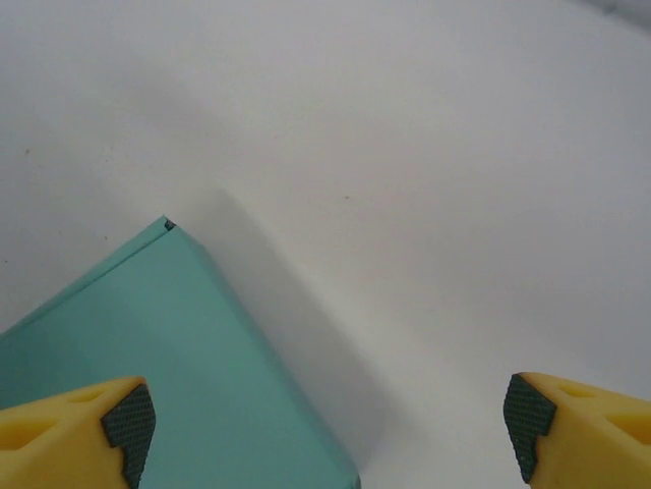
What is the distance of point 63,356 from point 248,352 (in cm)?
10.3

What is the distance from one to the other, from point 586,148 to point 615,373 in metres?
0.125

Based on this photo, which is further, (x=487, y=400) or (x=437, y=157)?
(x=437, y=157)

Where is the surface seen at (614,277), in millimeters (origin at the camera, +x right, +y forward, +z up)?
(151, 207, -18)

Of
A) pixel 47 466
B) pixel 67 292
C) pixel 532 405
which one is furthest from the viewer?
pixel 67 292

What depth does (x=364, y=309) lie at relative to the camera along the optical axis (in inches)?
8.33

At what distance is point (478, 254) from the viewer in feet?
0.709

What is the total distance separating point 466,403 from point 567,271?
8.8cm

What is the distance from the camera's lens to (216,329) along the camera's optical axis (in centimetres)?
21.3

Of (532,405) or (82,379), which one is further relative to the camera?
(82,379)

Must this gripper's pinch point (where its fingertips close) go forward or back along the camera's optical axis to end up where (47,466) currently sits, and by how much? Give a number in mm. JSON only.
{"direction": "back", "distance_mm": 33}

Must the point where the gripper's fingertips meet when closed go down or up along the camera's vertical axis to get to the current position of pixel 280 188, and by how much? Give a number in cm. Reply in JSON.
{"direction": "up", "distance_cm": 6.8}

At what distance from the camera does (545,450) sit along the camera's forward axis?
7.9cm

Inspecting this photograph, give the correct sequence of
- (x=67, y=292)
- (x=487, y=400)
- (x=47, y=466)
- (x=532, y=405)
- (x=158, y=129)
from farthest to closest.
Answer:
(x=158, y=129) > (x=67, y=292) > (x=487, y=400) > (x=532, y=405) > (x=47, y=466)

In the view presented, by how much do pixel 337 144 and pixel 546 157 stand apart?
0.123m

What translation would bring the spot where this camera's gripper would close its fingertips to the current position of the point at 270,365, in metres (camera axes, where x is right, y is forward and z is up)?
(-0.031, 0.112, -0.027)

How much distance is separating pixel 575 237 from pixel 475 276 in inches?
2.34

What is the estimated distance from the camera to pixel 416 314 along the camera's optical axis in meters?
0.209

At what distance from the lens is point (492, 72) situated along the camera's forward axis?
249mm

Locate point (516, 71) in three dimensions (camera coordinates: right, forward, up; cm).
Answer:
(11.9, 24.8, 10.8)

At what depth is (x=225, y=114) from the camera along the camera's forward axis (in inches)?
10.01

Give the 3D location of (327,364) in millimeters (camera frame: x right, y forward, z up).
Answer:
(0, 205, -62)

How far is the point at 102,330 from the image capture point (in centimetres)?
21.8

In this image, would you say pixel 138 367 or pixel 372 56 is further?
pixel 372 56

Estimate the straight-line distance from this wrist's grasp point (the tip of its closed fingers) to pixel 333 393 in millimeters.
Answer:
114

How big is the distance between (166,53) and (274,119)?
97 mm

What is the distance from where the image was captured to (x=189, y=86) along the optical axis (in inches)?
10.37
